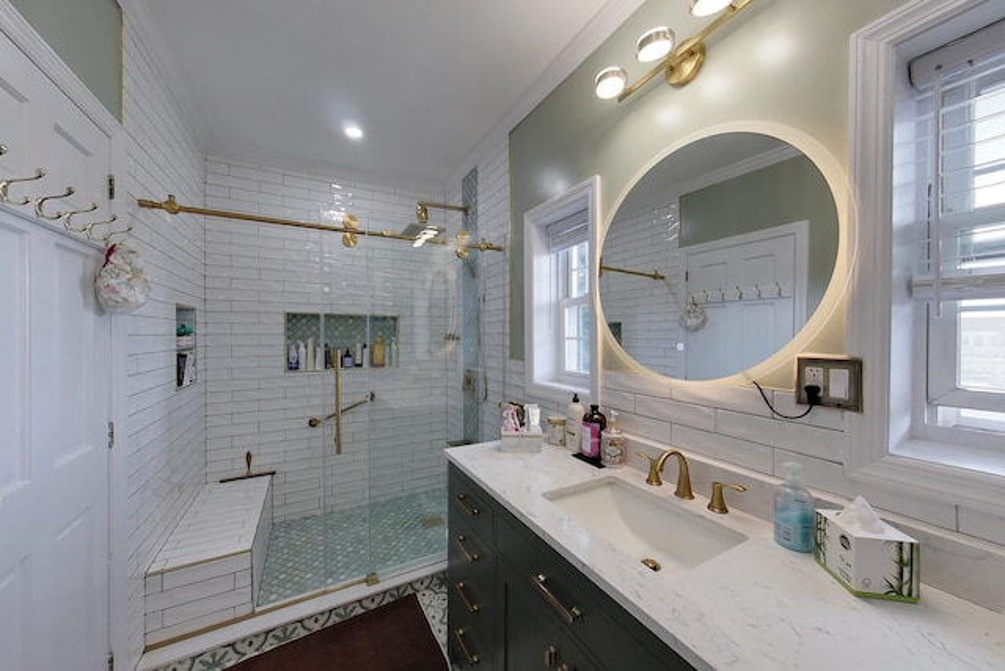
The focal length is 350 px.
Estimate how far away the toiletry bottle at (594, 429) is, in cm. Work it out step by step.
Edge pixels: (596, 404), (591, 461)
Actual size ~ 22.7 cm
Apparent size = sqrt((596 - 591)**2 + (461 - 404)**2) = 57 px
Distance = focal length * actual size / apparent size = 350 * 22.7 / 57 = 139.4 cm
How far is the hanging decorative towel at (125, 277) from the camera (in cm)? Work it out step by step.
Edge pixels: (122, 242), (122, 313)
Actual size ~ 25.5 cm
Apparent size = 313 - 242 = 71 px
Distance = focal length * actual size / apparent size = 350 * 25.5 / 71 = 125.7 cm
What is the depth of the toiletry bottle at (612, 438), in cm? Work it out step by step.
Edge pixels: (614, 410), (614, 467)
Actual size ~ 21.4 cm
Apparent size = 467 - 410 = 57 px
Distance = focal length * actual size / apparent size = 350 * 21.4 / 57 = 131.4 cm
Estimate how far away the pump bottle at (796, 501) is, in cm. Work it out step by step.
Edge pixels: (795, 461), (792, 550)
Actual size ~ 20.8 cm
Apparent size = sqrt((795 - 792)**2 + (550 - 461)**2) = 89 px
Distance = focal length * actual size / apparent size = 350 * 20.8 / 89 = 81.8 cm
